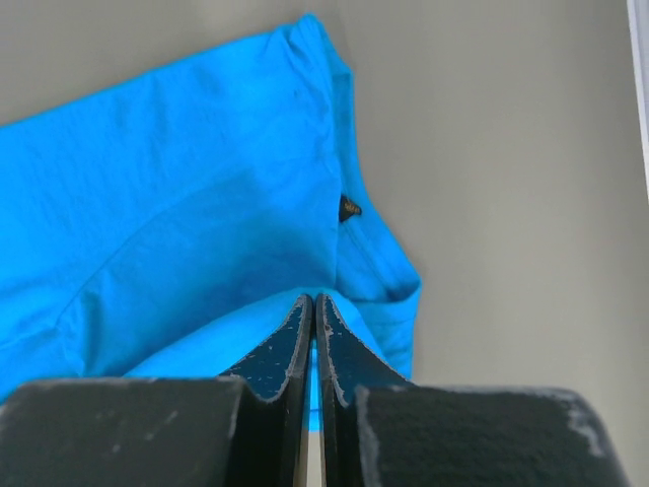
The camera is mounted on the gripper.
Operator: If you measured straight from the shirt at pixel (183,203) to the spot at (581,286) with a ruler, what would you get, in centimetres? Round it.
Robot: 29 cm
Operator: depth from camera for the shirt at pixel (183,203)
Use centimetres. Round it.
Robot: 25 cm
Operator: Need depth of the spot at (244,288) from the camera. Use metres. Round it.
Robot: 0.26 m
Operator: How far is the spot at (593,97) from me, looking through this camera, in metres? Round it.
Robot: 0.27 m
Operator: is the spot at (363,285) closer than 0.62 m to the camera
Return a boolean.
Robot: true
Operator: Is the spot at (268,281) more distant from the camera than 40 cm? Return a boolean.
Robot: false
